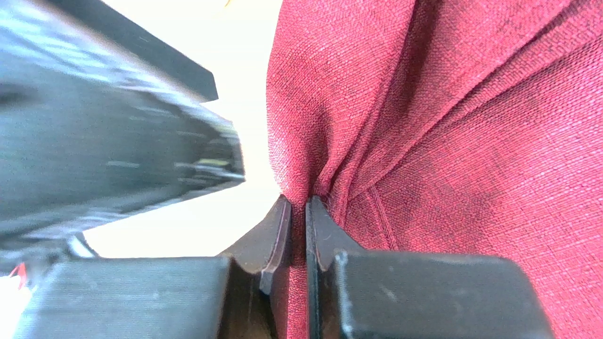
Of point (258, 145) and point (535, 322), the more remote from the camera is point (258, 145).
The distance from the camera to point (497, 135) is 0.114 metres.
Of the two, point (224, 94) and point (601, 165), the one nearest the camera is point (601, 165).
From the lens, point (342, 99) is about 0.118 metres away.
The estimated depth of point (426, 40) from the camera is 0.117 metres.
